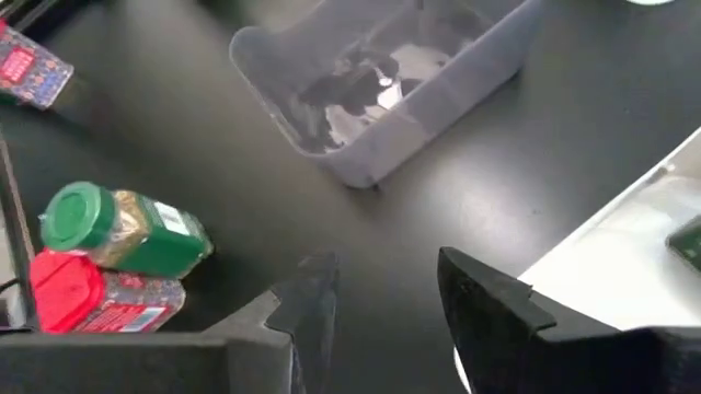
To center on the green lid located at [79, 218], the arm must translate left.
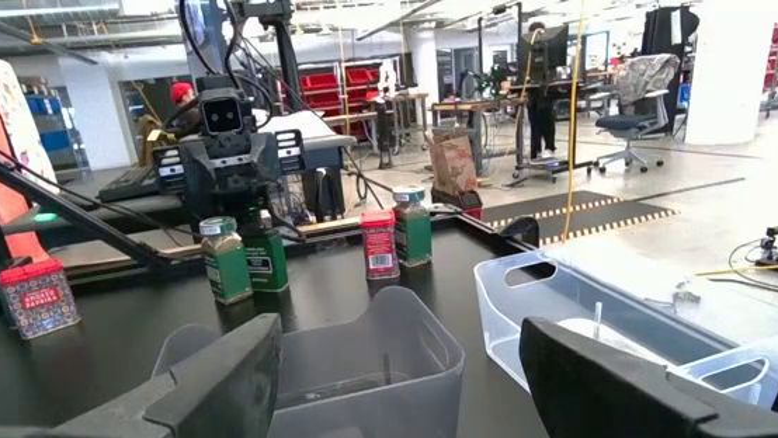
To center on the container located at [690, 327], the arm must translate right.
